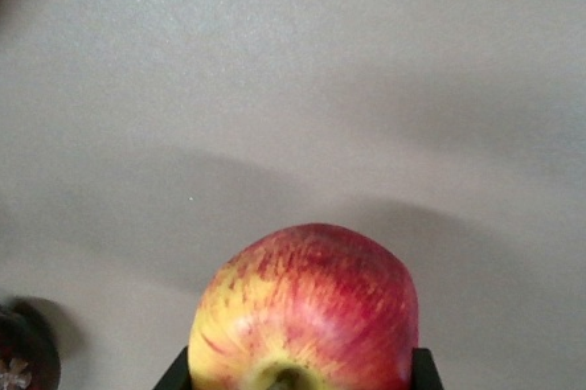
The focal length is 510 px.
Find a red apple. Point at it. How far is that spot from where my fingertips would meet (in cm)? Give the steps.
Where the fingertips would meet: at (305, 388), depth ≈ 16.4 cm
Red apple: at (304, 333), depth ≈ 12.9 cm
Forward = object depth - fingertip depth = 12.9 - 16.4 = -3.5 cm
Right of the fingertips ≈ 0.2 cm
Down from the fingertips ≈ -2.7 cm
Straight-line distance = √(forward² + right² + down²) = √((-3.5)² + 0.2² + (-2.7)²) = 4.4 cm
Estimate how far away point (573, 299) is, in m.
0.235
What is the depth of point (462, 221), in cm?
23.0
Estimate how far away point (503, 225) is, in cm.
22.9
